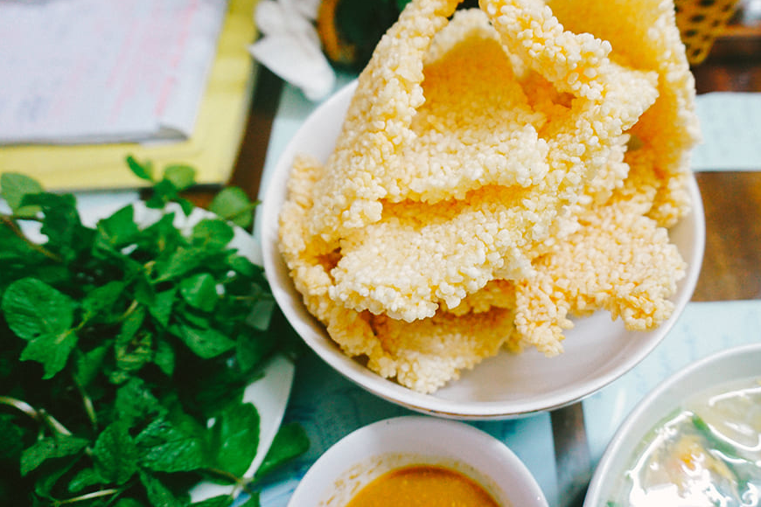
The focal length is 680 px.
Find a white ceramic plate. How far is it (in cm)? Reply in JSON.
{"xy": [494, 373], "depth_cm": 33.0}
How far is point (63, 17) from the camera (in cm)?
51.1
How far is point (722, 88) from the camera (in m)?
0.480
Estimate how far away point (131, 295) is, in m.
0.313
